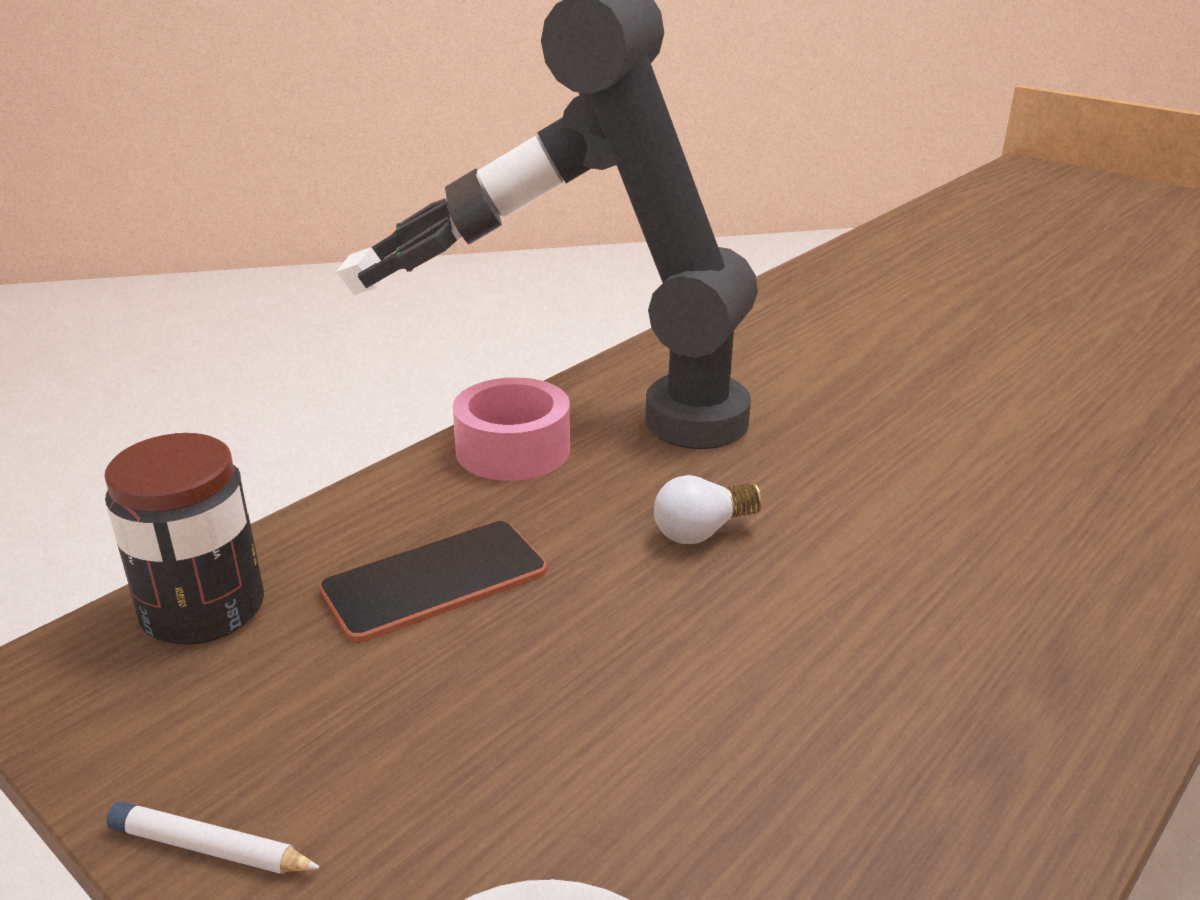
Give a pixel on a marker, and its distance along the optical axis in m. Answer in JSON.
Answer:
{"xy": [207, 838], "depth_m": 0.592}

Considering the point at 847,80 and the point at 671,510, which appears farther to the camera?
the point at 847,80

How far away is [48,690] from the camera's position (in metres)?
0.710

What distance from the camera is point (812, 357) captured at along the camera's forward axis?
1.145 meters

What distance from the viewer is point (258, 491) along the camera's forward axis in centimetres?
209.3

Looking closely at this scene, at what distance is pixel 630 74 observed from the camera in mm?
863

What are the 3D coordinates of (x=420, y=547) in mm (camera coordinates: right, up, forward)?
(-140, -76, 835)

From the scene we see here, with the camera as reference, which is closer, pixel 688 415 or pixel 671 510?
pixel 671 510

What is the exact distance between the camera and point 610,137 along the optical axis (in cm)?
89.1

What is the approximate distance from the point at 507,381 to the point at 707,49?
2.353 m

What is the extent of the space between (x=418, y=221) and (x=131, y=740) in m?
0.614

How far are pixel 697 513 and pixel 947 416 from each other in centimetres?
34.8

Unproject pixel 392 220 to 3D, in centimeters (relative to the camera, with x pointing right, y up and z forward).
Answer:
(-60.4, 66.8, 311.5)

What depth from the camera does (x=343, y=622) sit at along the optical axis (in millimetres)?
758

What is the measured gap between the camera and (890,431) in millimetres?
1010

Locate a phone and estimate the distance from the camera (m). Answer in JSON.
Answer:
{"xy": [430, 580], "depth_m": 0.799}

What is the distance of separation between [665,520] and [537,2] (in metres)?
2.429

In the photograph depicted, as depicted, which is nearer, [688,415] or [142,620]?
[142,620]

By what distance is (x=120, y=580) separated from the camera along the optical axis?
72.86 inches
